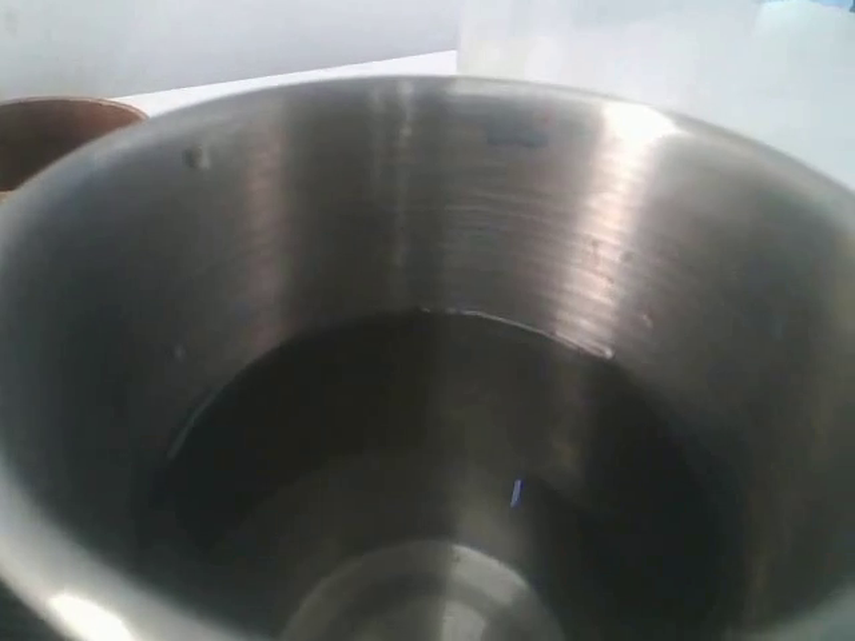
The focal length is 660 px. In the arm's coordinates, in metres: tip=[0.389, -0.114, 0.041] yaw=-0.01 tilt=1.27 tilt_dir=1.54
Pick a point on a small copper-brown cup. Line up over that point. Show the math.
Small copper-brown cup: at (43, 130)
Going straight down, the gripper lands at: (416, 622)
Error right in the picture ≈ -0.118 m
Error up in the picture ≈ 0.114 m
Picture right, in the arm's axes = (cos(yaw), sin(yaw)) = (cos(-0.01), sin(-0.01)) = (1.000, -0.010)
Picture up, in the arm's axes = (-sin(yaw), cos(yaw)) = (0.010, 1.000)
Move = error right × picture right + error up × picture up = -0.118 × (1.000, -0.010) + 0.114 × (0.010, 1.000) = (-0.117, 0.115) m
Target = tip + move = (0.389, -0.114) + (-0.117, 0.115) = (0.272, 0.001) m
Length of the move = √((-0.117)² + 0.115²) = 0.164 m
Lined up before the move (within 0.02 m)? 0.164 ≥ 0.02, so no
